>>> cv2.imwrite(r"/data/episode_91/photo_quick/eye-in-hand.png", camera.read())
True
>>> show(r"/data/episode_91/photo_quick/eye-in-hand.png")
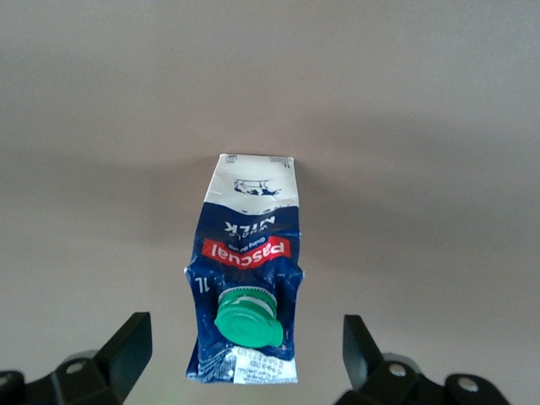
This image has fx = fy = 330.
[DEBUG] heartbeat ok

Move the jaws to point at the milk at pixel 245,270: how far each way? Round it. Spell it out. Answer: zero centimetres left and two centimetres up
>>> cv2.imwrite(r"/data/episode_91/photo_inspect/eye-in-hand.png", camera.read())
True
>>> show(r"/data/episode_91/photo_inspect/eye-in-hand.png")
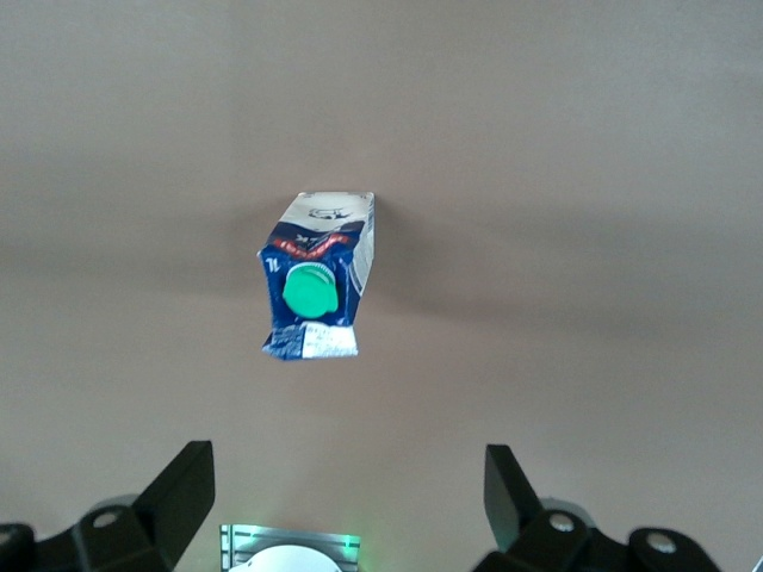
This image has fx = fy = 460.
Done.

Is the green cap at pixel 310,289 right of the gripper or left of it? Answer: left
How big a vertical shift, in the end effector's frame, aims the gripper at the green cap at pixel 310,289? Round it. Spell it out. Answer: four centimetres up
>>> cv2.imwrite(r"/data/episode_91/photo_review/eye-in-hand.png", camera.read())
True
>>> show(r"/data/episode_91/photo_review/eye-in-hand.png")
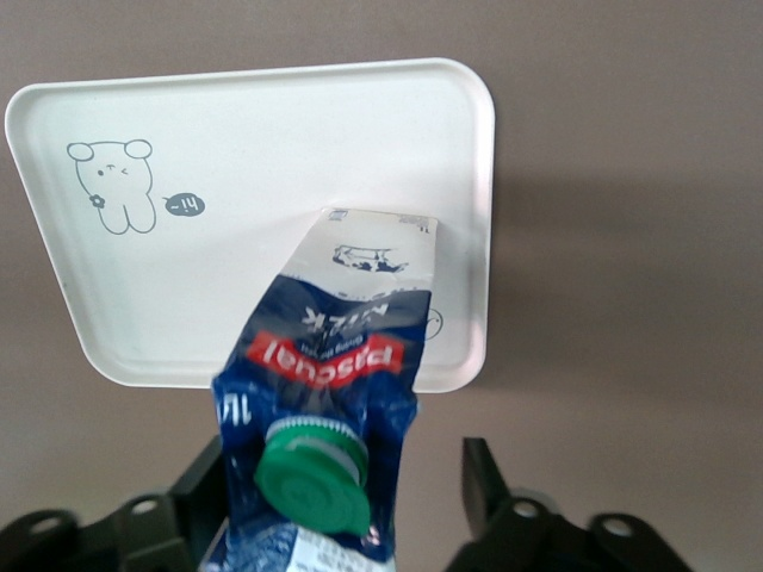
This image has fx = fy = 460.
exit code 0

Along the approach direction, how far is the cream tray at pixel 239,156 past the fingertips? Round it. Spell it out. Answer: fifteen centimetres
